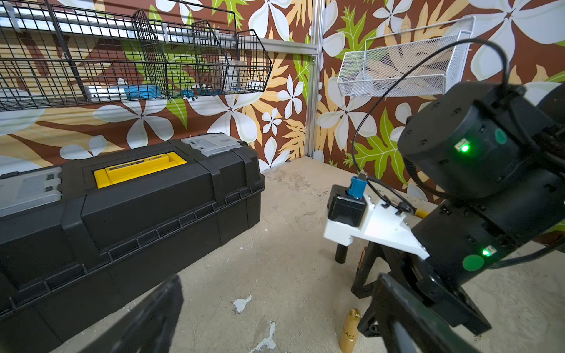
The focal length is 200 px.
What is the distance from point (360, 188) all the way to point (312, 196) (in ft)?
1.335

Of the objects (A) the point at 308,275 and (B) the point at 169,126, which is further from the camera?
(B) the point at 169,126

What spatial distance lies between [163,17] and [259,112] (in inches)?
13.18

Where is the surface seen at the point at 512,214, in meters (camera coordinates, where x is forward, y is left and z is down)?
(0.147, -0.172, 0.029)

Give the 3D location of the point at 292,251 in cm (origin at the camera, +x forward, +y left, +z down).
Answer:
(41.2, -2.5, 15.2)

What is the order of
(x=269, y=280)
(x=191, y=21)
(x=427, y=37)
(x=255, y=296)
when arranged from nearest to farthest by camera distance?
(x=255, y=296) → (x=269, y=280) → (x=191, y=21) → (x=427, y=37)

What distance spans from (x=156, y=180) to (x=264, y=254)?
0.236 m

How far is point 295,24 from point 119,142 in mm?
630

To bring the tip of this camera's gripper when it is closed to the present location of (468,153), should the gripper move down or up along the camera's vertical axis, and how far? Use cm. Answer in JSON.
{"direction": "up", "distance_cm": 6.3}

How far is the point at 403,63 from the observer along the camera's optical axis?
0.575 meters

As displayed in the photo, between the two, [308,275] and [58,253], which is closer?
[58,253]

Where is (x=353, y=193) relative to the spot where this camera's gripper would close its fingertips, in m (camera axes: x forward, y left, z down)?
(0.097, -0.070, -0.032)

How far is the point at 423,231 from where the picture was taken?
18.9 cm

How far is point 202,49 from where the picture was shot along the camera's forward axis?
47.8 cm

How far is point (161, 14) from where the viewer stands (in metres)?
0.425

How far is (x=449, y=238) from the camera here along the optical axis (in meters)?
0.171

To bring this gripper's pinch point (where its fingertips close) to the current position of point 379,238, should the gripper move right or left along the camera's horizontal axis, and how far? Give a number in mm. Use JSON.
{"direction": "right", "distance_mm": 91}

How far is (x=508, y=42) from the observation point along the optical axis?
1.385 ft

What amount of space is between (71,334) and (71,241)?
14.4 cm

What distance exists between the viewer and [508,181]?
0.135 meters

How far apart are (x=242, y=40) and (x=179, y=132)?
287mm

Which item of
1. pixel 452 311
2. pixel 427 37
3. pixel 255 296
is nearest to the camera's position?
pixel 452 311

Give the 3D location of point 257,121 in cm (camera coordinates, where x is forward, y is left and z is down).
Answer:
(69.1, 8.1, -17.1)

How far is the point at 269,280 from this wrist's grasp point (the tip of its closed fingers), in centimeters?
29.0

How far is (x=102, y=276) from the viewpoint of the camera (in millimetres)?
268

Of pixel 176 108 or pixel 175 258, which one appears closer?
pixel 175 258

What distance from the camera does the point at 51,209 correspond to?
0.230 m
